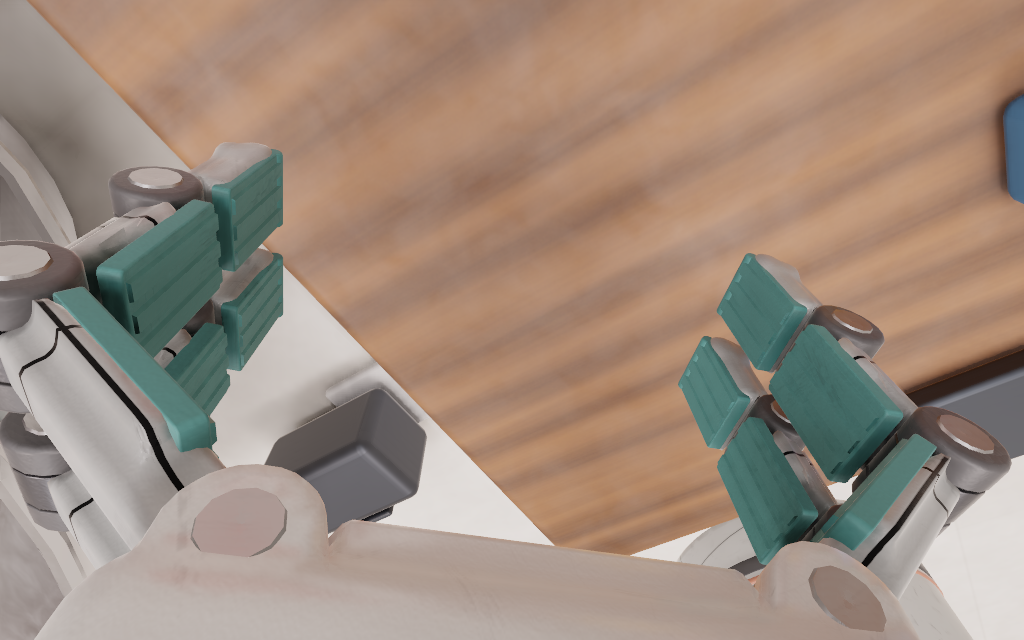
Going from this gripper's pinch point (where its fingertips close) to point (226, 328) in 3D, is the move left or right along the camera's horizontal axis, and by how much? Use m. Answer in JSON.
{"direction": "left", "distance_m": 0.064}

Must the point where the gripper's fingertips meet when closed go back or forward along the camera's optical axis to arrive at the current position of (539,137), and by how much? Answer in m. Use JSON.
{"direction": "forward", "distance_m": 0.124}

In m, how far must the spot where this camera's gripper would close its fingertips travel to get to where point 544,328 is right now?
0.191

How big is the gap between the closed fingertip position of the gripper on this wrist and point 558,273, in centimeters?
17.1

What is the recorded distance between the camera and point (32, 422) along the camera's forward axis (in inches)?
3.27

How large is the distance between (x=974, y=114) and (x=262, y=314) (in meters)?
0.340

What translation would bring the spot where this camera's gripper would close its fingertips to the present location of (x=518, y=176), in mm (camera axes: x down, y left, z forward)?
(-66, -5, 135)

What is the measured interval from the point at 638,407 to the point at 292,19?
30.4cm

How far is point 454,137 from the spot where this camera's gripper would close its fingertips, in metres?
0.151

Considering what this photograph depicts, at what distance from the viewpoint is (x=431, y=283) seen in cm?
31.9

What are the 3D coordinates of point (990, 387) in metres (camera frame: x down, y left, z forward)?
(0.043, -0.306, 0.342)

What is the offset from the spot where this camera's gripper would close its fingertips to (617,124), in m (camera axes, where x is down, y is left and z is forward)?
(-0.088, -0.054, 0.121)

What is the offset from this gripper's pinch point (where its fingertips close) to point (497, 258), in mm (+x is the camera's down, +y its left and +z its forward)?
(-25, 7, 162)

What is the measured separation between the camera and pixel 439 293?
1.058 feet

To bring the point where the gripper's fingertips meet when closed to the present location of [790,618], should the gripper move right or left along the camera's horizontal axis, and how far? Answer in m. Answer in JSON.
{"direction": "right", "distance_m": 0.029}

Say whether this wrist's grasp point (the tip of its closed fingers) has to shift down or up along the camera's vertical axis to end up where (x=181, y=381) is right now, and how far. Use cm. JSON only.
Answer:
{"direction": "down", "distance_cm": 2.2}

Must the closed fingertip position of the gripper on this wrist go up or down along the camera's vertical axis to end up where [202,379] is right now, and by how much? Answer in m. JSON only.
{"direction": "down", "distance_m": 0.023}

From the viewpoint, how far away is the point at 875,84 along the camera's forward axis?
0.854ft

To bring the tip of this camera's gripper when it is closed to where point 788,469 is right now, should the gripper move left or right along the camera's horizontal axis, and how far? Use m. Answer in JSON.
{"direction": "right", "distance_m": 0.062}

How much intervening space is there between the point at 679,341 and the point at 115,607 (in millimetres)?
335
